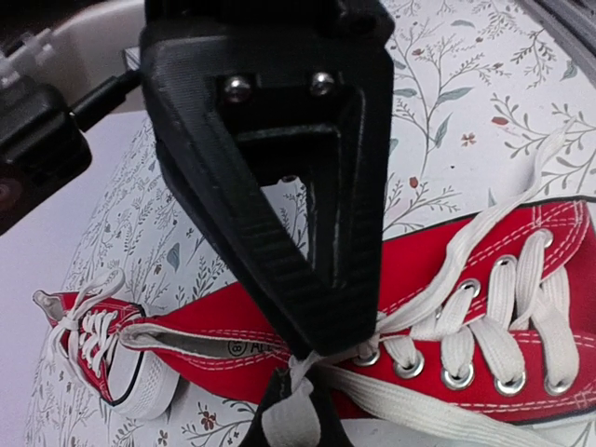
Quick one: lateral offset from the jaws to the red shoe at (133, 381)? Best guess: 10cm to the left.
Compute the distance along the gripper's forward axis from the finger tips to the red shoe at (133, 381). Around 3cm to go.
From the end effector's own viewpoint, up or down to point at the red shoe at (133, 381)? Down, in its own frame.
